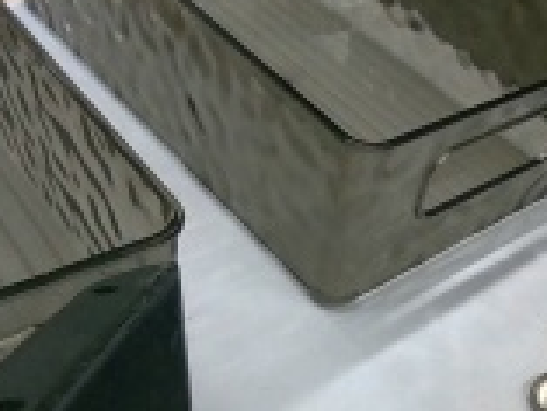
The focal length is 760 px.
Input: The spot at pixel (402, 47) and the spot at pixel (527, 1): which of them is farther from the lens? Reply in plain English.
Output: As for the spot at pixel (402, 47) and the spot at pixel (527, 1), the farther away is the spot at pixel (402, 47).
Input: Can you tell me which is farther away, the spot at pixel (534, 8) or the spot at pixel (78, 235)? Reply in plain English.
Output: Comparing how far the spot at pixel (534, 8) and the spot at pixel (78, 235) are from the camera, the farther is the spot at pixel (534, 8).
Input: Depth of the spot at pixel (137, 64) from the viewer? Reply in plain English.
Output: Relative to the camera, the spot at pixel (137, 64) sits at a depth of 33.6 cm.
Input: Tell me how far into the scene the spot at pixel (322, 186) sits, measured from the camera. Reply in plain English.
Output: In this image, the depth of the spot at pixel (322, 186) is roughly 25.0 cm.
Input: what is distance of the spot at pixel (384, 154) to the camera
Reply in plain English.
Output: The distance from the camera to the spot at pixel (384, 154) is 23.3 cm.
